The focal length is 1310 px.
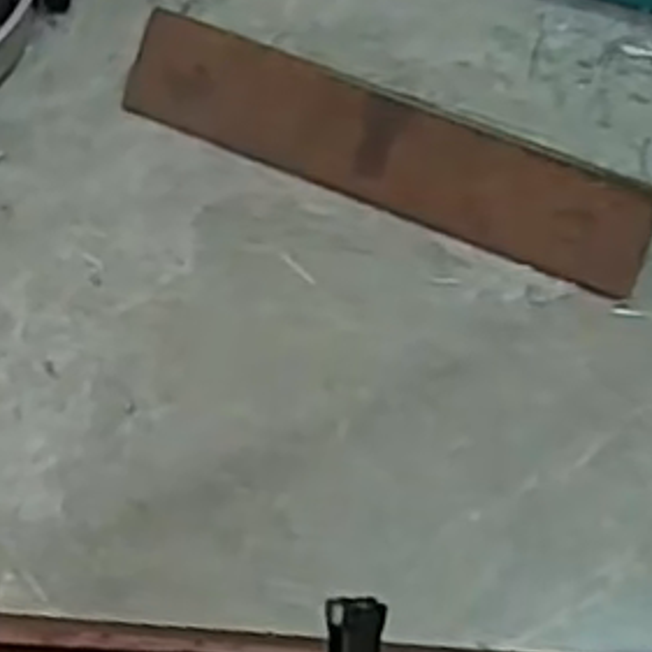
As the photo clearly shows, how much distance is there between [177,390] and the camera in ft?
1.292

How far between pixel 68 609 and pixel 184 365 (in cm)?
8.0

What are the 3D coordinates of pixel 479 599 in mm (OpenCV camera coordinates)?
(41, 74, 367)

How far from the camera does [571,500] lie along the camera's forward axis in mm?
383

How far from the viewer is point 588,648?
0.361 meters

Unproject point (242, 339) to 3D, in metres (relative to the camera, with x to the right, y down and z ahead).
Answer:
(-0.026, 0.004, 0.406)

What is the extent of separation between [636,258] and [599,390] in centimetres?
4.6

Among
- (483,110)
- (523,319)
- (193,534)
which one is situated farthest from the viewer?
(483,110)

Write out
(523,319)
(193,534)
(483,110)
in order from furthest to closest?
(483,110)
(523,319)
(193,534)

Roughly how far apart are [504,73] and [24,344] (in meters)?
0.200

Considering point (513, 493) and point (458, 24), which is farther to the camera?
point (458, 24)

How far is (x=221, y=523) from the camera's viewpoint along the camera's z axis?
371 millimetres

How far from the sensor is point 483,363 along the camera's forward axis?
40.6 centimetres

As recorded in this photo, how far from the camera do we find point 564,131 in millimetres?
462

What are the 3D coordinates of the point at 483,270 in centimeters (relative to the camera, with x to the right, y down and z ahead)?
(5.1, -1.8, 42.7)

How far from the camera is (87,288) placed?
1.355 feet

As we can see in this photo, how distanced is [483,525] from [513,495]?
1.3cm

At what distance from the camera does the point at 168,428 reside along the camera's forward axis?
1.268ft

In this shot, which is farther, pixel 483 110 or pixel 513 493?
pixel 483 110

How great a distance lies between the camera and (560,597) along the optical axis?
36.6cm

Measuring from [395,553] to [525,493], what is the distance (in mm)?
42

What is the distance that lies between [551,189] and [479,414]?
79mm
